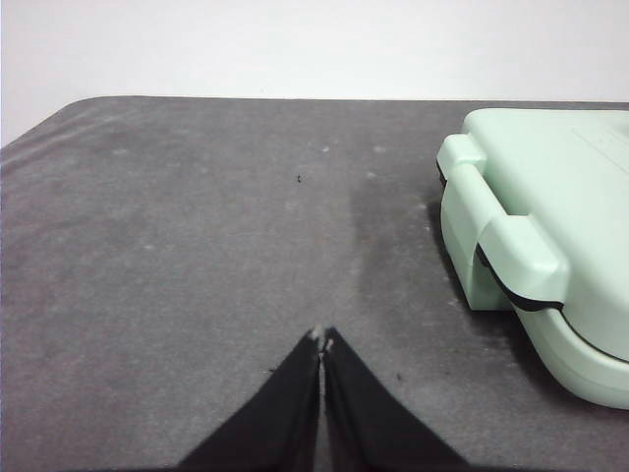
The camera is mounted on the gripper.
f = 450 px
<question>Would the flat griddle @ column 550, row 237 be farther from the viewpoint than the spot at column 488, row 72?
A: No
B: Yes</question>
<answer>A</answer>
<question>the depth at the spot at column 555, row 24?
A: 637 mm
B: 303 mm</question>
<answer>A</answer>
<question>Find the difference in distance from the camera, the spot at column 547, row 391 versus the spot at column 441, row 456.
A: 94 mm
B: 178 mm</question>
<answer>B</answer>
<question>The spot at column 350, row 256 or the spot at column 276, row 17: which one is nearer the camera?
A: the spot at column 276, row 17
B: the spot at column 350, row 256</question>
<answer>B</answer>
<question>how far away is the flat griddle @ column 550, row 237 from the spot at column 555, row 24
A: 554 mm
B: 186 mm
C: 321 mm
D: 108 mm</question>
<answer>A</answer>
